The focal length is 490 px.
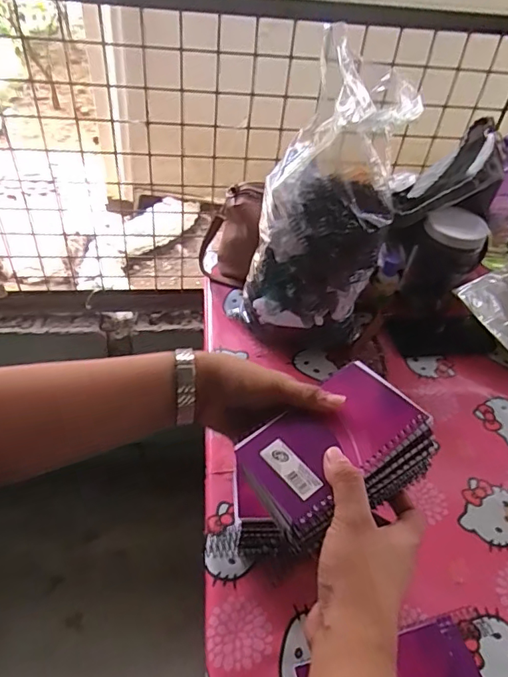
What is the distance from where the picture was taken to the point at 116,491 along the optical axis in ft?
4.265

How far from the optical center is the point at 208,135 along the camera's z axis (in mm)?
821

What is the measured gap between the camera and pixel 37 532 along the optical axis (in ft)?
3.989

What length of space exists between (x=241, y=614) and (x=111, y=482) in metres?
0.911

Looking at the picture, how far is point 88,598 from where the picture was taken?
113.1 centimetres

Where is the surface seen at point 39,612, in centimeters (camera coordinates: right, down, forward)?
(-48.3, 61.8, 109.8)

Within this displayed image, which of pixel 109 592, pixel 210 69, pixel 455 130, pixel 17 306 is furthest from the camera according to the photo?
pixel 109 592

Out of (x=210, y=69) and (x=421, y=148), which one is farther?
(x=421, y=148)

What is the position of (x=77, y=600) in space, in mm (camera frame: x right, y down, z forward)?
(-408, 604, 1127)

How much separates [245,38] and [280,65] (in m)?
0.066

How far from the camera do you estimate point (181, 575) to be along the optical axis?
116.5 cm

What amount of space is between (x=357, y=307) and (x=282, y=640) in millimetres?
508

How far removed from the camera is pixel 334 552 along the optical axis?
12.18 inches

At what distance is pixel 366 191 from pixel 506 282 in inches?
14.82

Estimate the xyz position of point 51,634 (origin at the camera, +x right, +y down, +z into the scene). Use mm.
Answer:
(-444, 650, 1070)

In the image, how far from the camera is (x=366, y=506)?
0.320 meters

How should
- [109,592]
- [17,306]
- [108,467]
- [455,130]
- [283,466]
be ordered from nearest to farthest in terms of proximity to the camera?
[283,466]
[455,130]
[17,306]
[109,592]
[108,467]

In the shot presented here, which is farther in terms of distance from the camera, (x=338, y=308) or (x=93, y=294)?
(x=93, y=294)

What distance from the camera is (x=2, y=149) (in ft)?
2.616

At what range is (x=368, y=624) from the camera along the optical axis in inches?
10.86

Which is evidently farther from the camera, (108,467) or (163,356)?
(108,467)

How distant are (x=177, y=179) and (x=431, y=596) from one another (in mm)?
732

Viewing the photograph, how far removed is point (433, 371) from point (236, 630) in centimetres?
46.0
